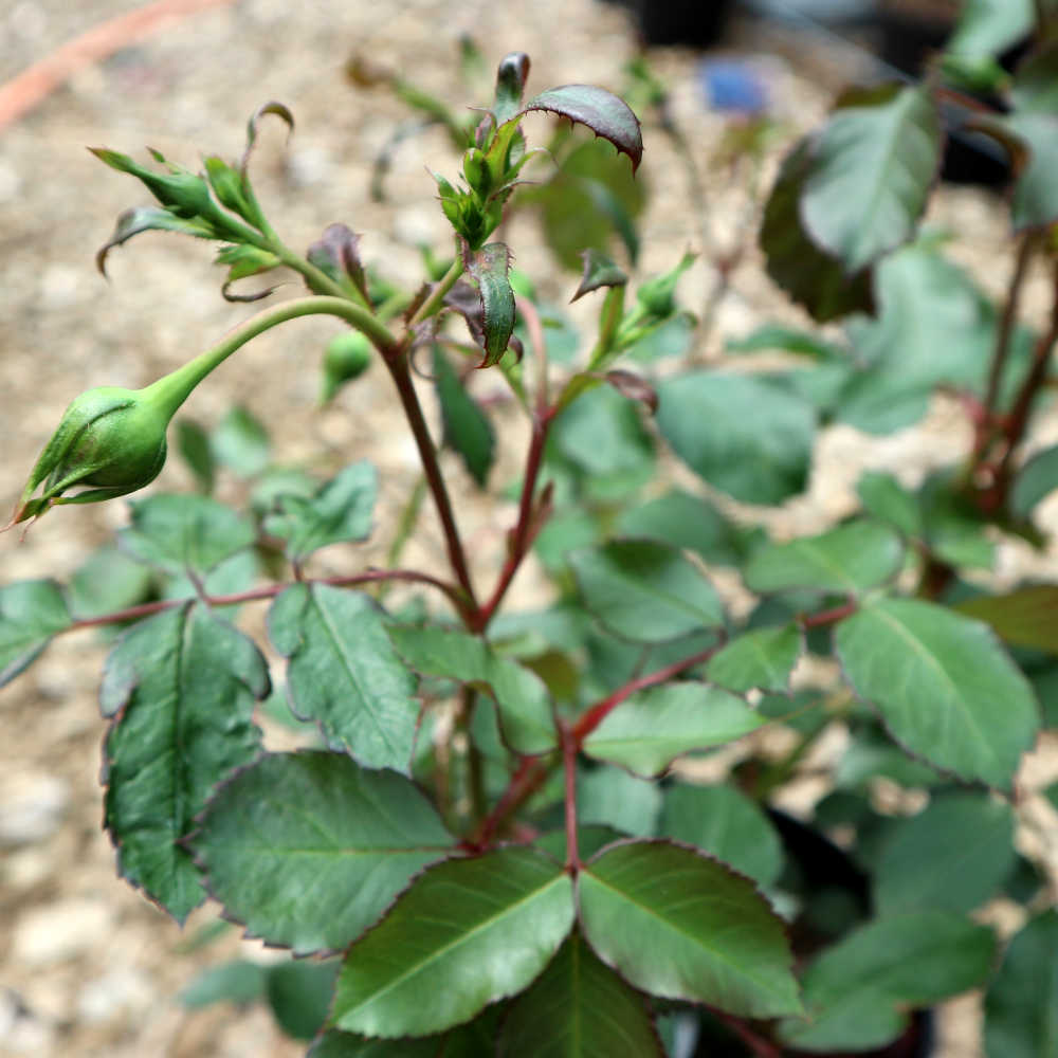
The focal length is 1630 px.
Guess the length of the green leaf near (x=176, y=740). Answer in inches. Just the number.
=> 2.6
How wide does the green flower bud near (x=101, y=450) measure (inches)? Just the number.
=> 0.7
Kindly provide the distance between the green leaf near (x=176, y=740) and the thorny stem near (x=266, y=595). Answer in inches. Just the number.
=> 1.7
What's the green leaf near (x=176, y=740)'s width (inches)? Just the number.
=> 1.3
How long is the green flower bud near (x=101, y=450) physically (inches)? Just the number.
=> 1.3
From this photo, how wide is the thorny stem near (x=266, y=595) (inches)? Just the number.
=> 0.1
